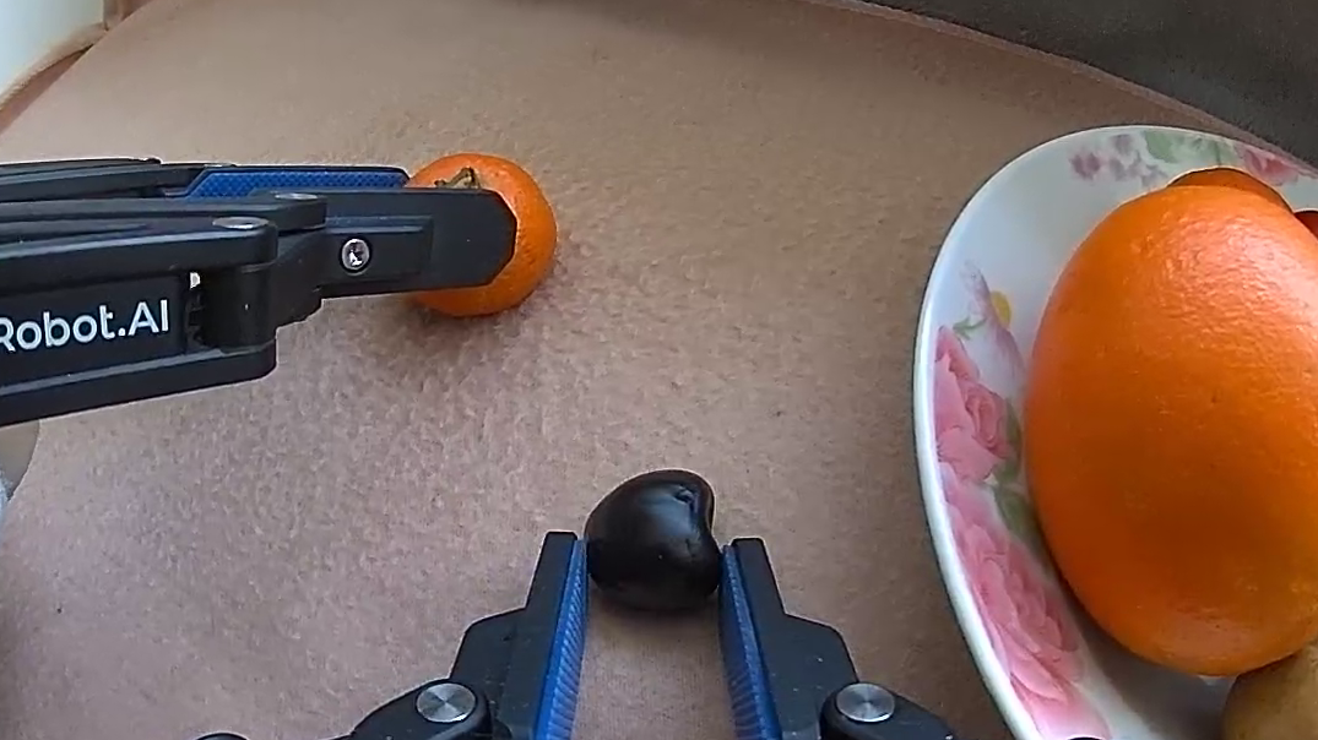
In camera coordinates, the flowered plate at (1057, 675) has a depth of 0.089 metres.
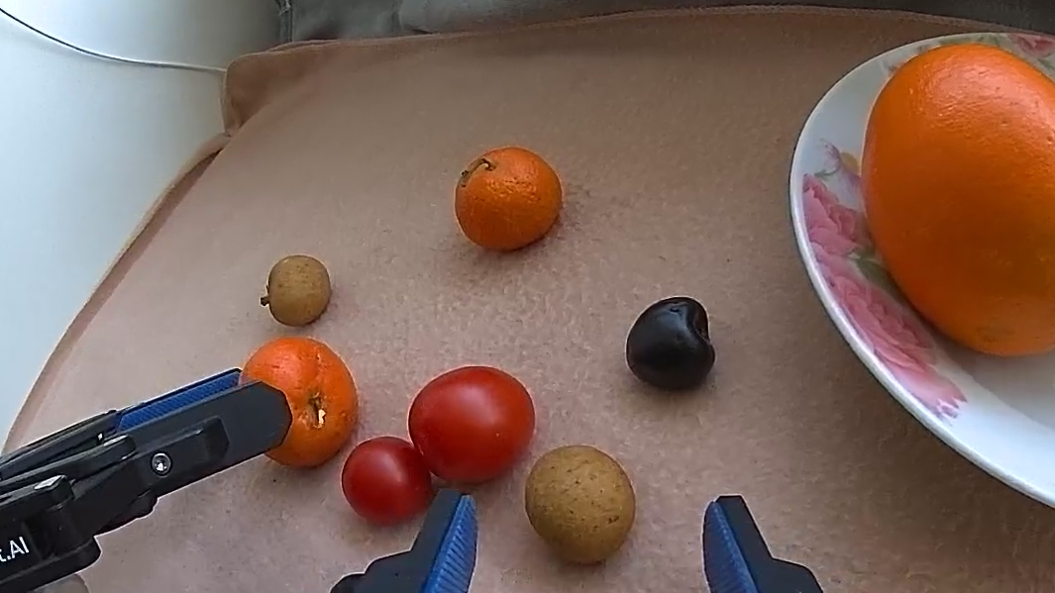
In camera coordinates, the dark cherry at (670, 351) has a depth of 0.153 metres.
